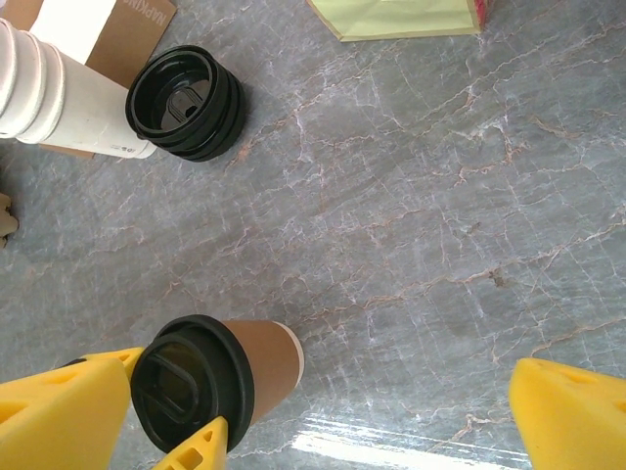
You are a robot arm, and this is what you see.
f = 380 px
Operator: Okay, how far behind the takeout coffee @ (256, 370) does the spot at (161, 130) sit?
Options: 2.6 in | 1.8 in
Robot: 2.6 in
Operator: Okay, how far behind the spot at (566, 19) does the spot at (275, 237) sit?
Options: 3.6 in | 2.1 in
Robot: 3.6 in
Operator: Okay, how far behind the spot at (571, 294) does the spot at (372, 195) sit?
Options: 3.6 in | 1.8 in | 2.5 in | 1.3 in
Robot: 2.5 in
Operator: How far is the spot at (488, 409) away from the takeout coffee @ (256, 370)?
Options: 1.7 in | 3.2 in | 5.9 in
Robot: 5.9 in
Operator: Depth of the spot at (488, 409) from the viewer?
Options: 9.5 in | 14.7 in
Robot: 9.5 in
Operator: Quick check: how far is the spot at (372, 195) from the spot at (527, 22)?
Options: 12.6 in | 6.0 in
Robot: 6.0 in
